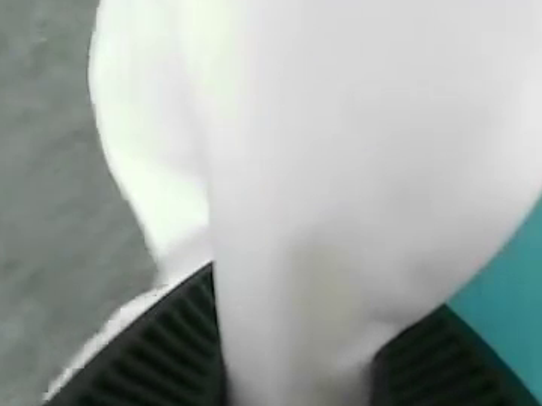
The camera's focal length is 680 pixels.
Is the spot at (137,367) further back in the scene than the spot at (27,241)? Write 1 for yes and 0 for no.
0
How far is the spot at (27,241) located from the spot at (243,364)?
21.7 cm.
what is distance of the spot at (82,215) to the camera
30.0 cm.
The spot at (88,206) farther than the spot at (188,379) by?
20.1 cm.
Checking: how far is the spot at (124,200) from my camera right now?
29.5 cm.
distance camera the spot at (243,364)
11.3 cm.
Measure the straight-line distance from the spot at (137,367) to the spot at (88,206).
21.0 cm.
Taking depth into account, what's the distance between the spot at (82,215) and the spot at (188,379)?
21.4 cm.
